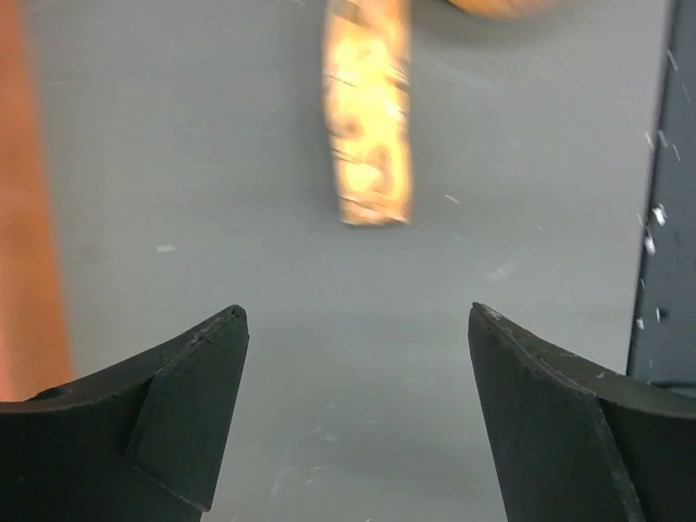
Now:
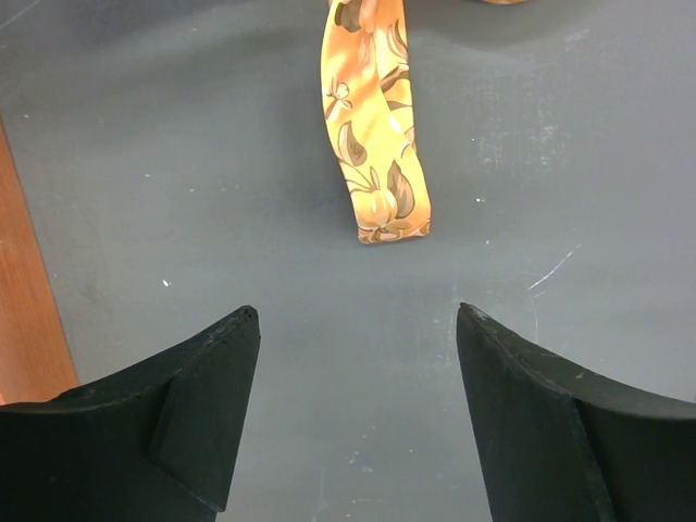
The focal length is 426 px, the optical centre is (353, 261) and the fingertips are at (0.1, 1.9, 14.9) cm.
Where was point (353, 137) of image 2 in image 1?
[349, 118]
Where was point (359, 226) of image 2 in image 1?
[345, 200]
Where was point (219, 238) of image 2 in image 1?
[219, 210]
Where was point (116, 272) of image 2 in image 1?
[120, 236]
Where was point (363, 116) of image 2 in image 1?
[361, 101]
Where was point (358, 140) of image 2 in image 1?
[353, 121]
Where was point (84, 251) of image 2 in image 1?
[90, 213]
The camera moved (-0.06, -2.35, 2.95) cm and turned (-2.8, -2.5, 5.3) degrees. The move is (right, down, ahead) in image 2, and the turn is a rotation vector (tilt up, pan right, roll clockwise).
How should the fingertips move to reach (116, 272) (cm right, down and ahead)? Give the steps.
Match in image 1: (120, 236)
Lens distortion: small
Corrected for the turn = (120, 236) rotated by (2.8, 2.5, -5.3) degrees = (141, 236)
Shift in y = 236 - 272 = -36 px
Pixels from centre = 236 - 261 = -25 px
Depth = (focal length * move down - pixels from centre * move ahead) / shift = (426 * (-2.35) - (-25) * 2.95) / (-36) = (-1001.1 - (-73.75)) / (-36) = -927.35 / (-36) = 25.8 cm
Right of the camera = (x - centre x) * depth / focal length = (116 - 353) * 25.8 / 426 = -14.4 cm
Down from the camera = (y - centre y) * depth / focal length = (272 - 261) * 25.8 / 426 = 0.7 cm
Offset = (right, down, depth) - fingertips = (-14.4, 0.7, 25.8) - (0.1, 1.9, 14.9) = (-14.5, -1.2, 10.9) cm
Is that point where the fingertips would close? no
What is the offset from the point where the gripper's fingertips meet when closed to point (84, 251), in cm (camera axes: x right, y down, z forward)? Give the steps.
Match in image 1: (90, 213)
Lens distortion: small
Corrected for the turn = (90, 213) rotated by (2.8, 2.5, -5.3) degrees = (110, 217)
Shift in y = 217 - 251 = -34 px
Pixels from centre = 217 - 261 = -44 px
Depth = (focal length * move down - pixels from centre * move ahead) / shift = (426 * (-2.35) - (-44) * 2.95) / (-34) = (-1001.1 - (-129.8)) / (-34) = -871.3 / (-34) = 25.6 cm
Right of the camera: about -16.4 cm
Down from the camera: about -0.6 cm
Offset = (right, down, depth) - fingertips = (-16.4, -0.6, 25.6) - (0.1, 1.9, 14.9) = (-16.5, -2.5, 10.7) cm
Is that point where the fingertips would close? no
